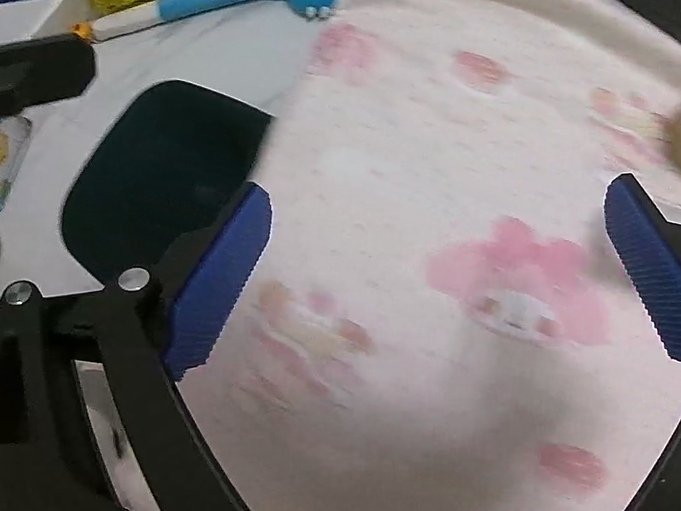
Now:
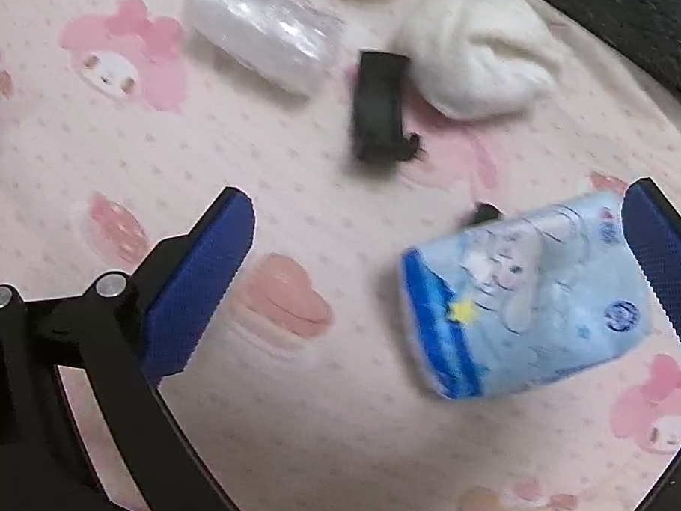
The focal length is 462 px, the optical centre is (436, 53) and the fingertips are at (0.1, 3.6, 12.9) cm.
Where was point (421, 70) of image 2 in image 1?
out of view
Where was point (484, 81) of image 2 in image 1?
out of view
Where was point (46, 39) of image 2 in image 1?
[403, 278]
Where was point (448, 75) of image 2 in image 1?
out of view
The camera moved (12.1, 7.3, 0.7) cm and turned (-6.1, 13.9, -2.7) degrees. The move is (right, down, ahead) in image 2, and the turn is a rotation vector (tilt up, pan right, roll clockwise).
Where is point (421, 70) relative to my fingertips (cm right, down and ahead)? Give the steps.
In image 1: out of view, so can't triangulate
Estimated depth ≈ 18.0 cm
Right of the camera = (x - centre x) · depth / focal length = (421 - 436) · 18.0 / 462 = -0.6 cm
Down from the camera = (y - centre y) · depth / focal length = (70 - 53) · 18.0 / 462 = 0.7 cm
Offset = (right, down, depth) - fingertips = (-0.6, 0.7, 18.0) - (0.1, 3.6, 12.9) = (-0.7, -2.9, 5.1) cm
Would closing now pinch that exact spot? no
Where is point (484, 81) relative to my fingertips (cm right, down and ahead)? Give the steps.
In image 1: out of view, so can't triangulate
Estimated depth ≈ 17.2 cm
Right of the camera = (x - centre x) · depth / focal length = (484 - 436) · 17.2 / 462 = 1.8 cm
Down from the camera = (y - centre y) · depth / focal length = (81 - 53) · 17.2 / 462 = 1.0 cm
Offset = (right, down, depth) - fingertips = (1.8, 1.0, 17.2) - (0.1, 3.6, 12.9) = (1.7, -2.6, 4.3) cm
Would closing now pinch that exact spot? no
